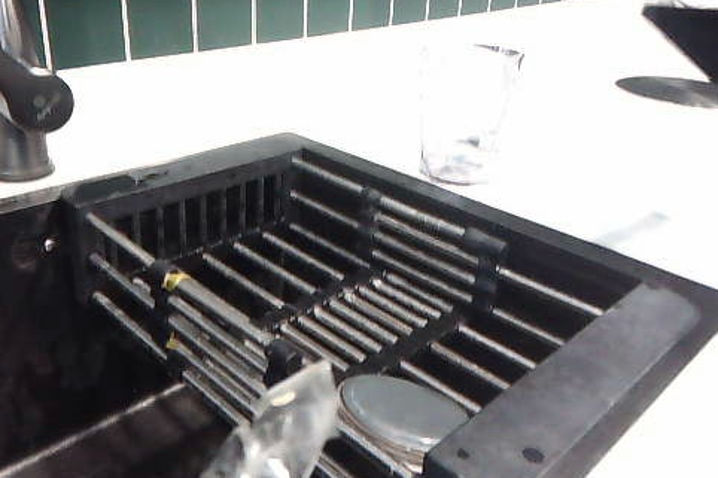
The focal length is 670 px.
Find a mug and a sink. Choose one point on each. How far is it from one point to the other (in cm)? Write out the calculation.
Mug: pixel (465, 112), depth ~ 51.5 cm
Sink: pixel (537, 429), depth ~ 27.8 cm
Difference across the image ~ 16.3 cm
Depth difference = 51.5 - 27.8 = 23.7 cm
Total distance = sqrt(difference across the image**2 + depth difference**2) = sqrt(16.3**2 + 23.7**2) = 28.8 cm
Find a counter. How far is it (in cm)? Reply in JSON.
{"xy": [656, 215], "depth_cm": 50.7}
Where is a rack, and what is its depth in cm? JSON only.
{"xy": [313, 289], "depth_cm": 51.5}
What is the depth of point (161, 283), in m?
0.403
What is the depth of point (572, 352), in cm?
32.8
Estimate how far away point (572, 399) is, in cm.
29.6
